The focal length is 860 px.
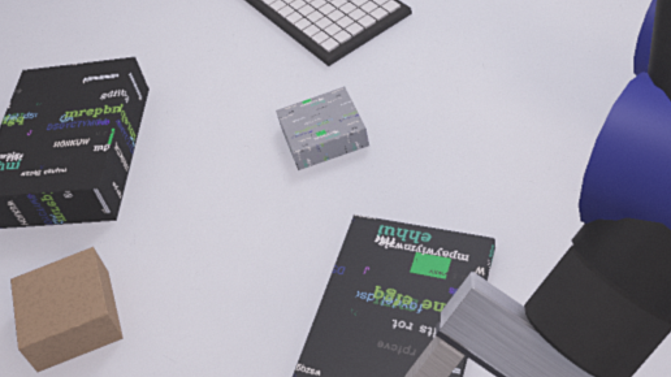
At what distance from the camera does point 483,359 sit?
52.8 centimetres

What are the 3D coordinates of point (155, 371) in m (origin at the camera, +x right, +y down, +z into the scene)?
(-0.170, 0.173, 0.813)

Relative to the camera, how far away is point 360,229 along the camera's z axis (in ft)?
2.830

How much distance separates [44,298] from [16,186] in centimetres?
15.6

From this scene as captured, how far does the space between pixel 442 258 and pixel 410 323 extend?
2.95 inches

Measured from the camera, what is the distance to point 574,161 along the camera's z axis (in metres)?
0.895

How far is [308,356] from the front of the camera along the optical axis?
2.565 feet

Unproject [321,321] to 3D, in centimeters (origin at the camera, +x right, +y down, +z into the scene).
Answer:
(-1.3, 12.2, 80.3)

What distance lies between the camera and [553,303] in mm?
509

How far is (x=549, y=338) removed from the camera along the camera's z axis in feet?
1.658

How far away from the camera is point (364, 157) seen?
0.942 m

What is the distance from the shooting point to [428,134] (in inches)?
37.37

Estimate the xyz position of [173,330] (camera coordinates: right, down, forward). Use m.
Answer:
(-0.157, 0.139, 0.838)

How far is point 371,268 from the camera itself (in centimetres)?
83.2
